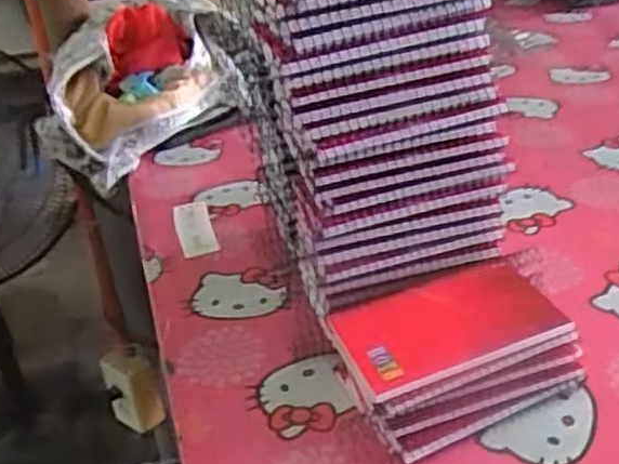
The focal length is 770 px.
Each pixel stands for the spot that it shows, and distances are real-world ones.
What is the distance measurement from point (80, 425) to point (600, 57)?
128.8 cm

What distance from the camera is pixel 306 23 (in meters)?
0.440

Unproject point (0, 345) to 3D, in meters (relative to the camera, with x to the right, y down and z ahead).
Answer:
(-0.569, 0.211, 1.470)

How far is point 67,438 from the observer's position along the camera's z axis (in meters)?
1.684

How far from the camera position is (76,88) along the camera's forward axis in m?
0.942

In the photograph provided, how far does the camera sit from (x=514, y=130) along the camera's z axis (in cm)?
84.2

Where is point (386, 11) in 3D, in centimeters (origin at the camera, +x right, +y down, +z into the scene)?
(4.5, -12.8, 45.0)

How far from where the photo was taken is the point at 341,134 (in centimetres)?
47.9

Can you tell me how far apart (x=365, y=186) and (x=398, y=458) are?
0.172 m

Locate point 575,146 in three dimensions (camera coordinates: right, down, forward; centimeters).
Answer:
(28.3, -9.1, 80.7)

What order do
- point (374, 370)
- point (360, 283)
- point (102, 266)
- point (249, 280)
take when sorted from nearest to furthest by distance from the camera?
1. point (374, 370)
2. point (360, 283)
3. point (249, 280)
4. point (102, 266)

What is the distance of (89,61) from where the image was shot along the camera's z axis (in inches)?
35.32

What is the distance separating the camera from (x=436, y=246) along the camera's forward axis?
52.9cm

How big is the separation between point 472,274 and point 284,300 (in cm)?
16.7

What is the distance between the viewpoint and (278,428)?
492 millimetres

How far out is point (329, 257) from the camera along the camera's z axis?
0.516 meters

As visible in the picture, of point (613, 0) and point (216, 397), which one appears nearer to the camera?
point (216, 397)

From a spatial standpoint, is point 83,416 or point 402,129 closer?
point 402,129

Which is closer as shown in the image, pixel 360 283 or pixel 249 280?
pixel 360 283

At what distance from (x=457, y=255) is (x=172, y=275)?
10.19 inches

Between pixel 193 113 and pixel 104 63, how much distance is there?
11.2 centimetres

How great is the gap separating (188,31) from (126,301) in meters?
0.414

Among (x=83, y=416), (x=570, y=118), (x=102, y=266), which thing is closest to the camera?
(x=570, y=118)
